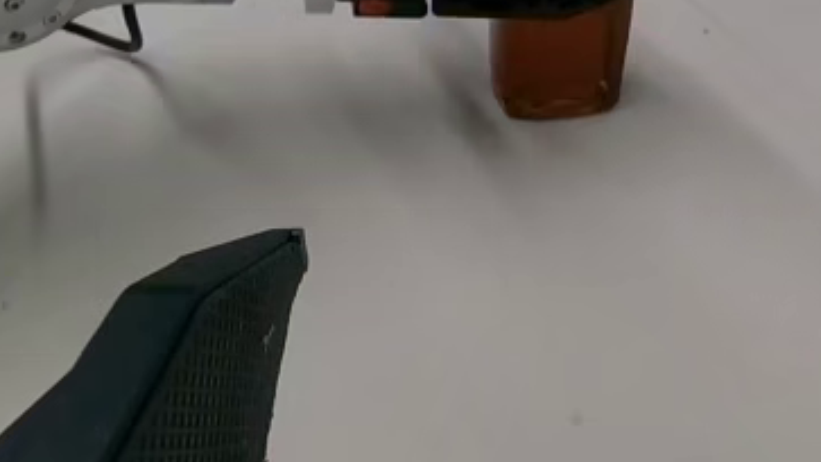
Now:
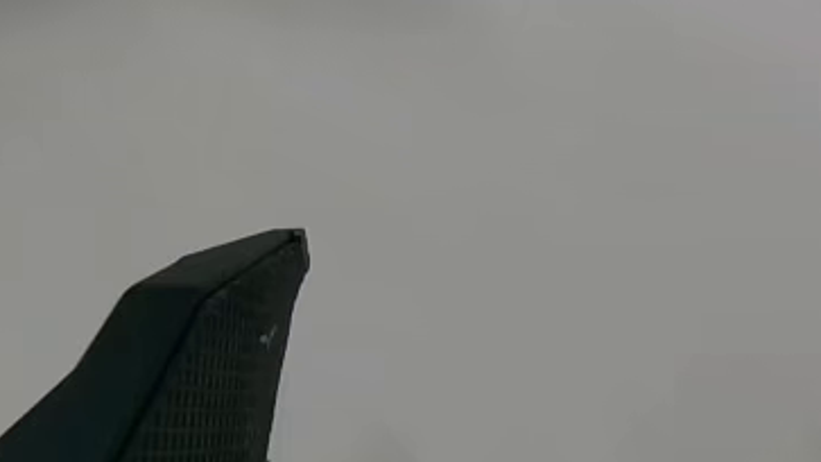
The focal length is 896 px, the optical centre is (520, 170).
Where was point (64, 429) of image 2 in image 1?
on the gripper
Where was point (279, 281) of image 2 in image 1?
on the gripper
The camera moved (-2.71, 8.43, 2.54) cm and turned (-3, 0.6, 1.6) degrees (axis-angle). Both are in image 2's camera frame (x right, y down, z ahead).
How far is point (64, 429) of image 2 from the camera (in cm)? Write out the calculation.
Same point in image 1: it moves with the camera, so can't triangulate
Estimated depth: about 6.2 cm
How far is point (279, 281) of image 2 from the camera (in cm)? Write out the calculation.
Same point in image 1: it moves with the camera, so can't triangulate
Estimated depth: about 9.5 cm
